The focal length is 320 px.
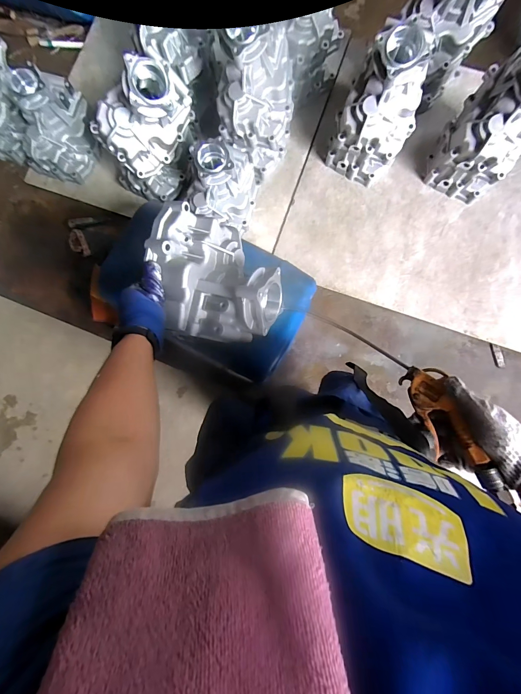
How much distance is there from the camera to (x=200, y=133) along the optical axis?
0.96m

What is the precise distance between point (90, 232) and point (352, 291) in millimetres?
784

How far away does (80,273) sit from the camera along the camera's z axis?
911mm

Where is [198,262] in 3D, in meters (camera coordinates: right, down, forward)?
(-0.106, -0.145, 0.547)

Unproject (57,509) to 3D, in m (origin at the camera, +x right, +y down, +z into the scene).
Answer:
(-0.137, 0.110, 0.216)

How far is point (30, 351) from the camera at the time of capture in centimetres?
142.1

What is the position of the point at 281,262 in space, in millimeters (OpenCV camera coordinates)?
(48, -191, 719)

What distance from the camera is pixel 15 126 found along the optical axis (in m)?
0.92

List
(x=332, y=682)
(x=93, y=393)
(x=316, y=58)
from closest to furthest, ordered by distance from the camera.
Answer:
(x=332, y=682)
(x=93, y=393)
(x=316, y=58)

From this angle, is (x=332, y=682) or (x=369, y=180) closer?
(x=332, y=682)

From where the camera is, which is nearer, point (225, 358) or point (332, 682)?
point (332, 682)

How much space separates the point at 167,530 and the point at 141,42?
1047 mm

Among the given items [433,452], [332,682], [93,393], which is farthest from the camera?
[433,452]

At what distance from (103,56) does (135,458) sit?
4.336 ft

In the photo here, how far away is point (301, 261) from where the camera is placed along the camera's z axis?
3.036 ft

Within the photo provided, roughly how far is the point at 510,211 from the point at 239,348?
34.50 inches

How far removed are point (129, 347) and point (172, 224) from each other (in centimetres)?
23.6

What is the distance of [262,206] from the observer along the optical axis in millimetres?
947

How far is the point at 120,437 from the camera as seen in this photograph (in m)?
0.30

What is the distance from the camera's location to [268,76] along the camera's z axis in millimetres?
756

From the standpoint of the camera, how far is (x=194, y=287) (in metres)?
0.53

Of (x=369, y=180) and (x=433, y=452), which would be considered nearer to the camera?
(x=433, y=452)

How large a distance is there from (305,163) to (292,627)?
42.02 inches
